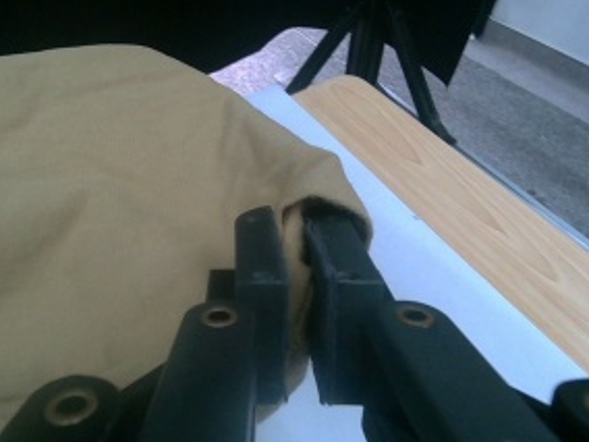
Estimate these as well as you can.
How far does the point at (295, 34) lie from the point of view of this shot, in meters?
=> 1.771 m
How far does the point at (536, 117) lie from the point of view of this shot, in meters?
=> 1.456 m
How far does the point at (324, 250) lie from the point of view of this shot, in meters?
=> 0.087 m
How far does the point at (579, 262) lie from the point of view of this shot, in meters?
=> 0.366 m
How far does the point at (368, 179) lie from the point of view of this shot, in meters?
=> 0.385 m
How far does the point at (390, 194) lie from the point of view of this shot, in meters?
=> 0.375 m
